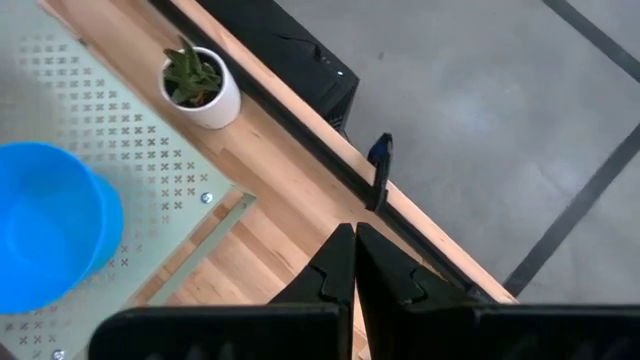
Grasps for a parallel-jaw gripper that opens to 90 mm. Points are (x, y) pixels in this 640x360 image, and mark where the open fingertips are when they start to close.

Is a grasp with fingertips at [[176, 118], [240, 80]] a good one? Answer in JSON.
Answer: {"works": true}

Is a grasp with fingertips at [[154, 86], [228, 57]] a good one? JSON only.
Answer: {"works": true}

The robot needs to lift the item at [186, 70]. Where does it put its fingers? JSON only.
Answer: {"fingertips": [[165, 108], [228, 58]]}

